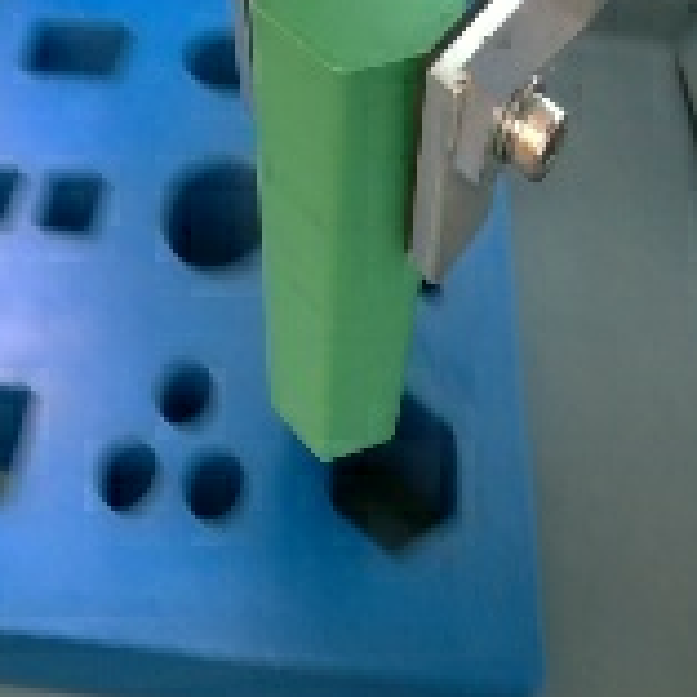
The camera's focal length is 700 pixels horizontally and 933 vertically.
In this picture, how far from the camera is the point at (659,357)? Roughly is fine. 300 millimetres
How far into the scene is the point at (486,468), counting from the camera? Roughly is fine. 219 millimetres
Please report the distance between the lens and the point at (490,19). Roughly is fine. 110 millimetres
Along the viewing direction, how far away is the point at (259,2)? Roughly is fine. 117 millimetres
Please report the distance between the lens and the point at (51,59). Roughly is fine. 308 millimetres
Report the depth value at the point at (419,210). Roughly is fine. 129 millimetres
How far away does the point at (415,277) sit from the point where this was shot? Roughly is fine. 149 millimetres
